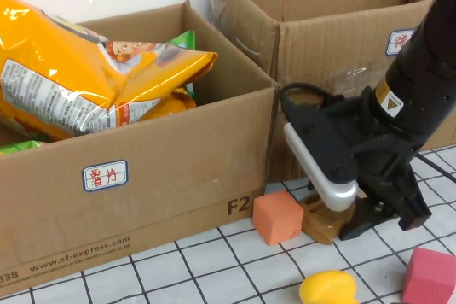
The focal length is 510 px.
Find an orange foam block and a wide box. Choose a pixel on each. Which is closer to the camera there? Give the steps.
Orange foam block: pixel (277, 218), depth ~ 50.0 cm
Wide box: pixel (15, 222), depth ~ 40.6 cm
Compare the depths: 40.6 < 50.0
Closer: wide box
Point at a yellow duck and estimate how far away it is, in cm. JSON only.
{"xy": [330, 290], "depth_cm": 42.9}
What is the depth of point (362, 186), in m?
0.458
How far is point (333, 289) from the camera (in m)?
0.430
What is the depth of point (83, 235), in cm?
45.8
